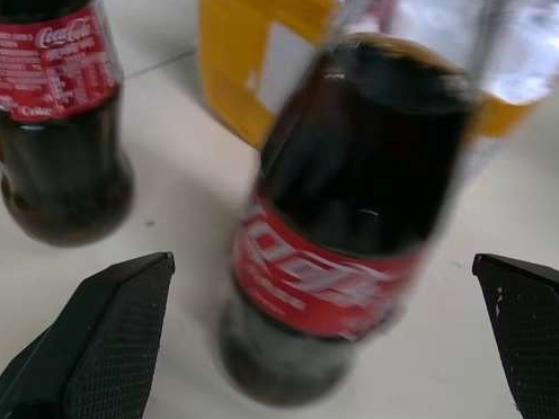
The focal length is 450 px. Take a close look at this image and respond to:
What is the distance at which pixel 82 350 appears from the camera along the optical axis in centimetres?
6.1

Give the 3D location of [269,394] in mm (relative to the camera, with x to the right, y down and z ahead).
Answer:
(-4, 73, 171)

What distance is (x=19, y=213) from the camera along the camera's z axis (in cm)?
19.8

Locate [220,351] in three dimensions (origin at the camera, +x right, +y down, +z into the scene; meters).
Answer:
(-0.024, 0.059, 0.181)

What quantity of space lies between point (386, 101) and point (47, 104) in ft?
0.383

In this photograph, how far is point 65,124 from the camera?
0.517 feet

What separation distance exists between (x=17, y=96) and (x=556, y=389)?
6.42 inches

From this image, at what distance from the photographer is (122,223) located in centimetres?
21.8

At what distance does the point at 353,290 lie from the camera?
0.362 feet

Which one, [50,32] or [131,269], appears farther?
[50,32]

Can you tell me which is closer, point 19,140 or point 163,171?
point 19,140

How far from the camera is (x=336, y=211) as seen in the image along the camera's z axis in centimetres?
10.0

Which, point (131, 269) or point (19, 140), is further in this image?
point (19, 140)

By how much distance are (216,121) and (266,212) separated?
181 millimetres

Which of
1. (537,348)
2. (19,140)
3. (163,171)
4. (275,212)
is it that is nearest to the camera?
(537,348)

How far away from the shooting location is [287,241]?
0.107 metres

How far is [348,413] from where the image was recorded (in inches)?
6.80

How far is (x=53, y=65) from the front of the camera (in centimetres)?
14.4

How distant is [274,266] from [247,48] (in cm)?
14.6

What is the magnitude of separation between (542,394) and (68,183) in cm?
17.7

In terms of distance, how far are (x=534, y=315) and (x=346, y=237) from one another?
41 millimetres

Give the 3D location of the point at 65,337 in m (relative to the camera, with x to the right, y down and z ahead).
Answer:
(-0.031, 0.019, 0.064)

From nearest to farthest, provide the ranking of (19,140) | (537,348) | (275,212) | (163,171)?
(537,348) < (275,212) < (19,140) < (163,171)
